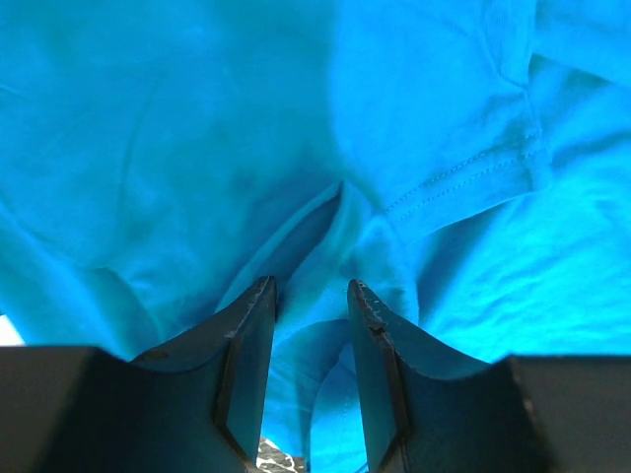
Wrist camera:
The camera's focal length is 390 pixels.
Input: Check whether the distance from the camera to point (560, 179) is below 30 centimeters. Reply YES or NO.
Output: YES
Input: How far into the scene is point (548, 107), counting from the camera? No need to be exact.
Output: 15 centimeters
Input: Of point (232, 154) and point (351, 454), which has the smaller depth?
Output: point (232, 154)
Input: Distance from camera to point (610, 33): does it exceed 24 centimeters? Reply YES or NO.
Output: NO
Input: What's the 3D distance point (612, 244) to point (548, 294)? No need to be exact.
Output: 4 centimeters
Input: Please report the distance between the lens and point (612, 244). No need to be exact.
Output: 18 centimeters
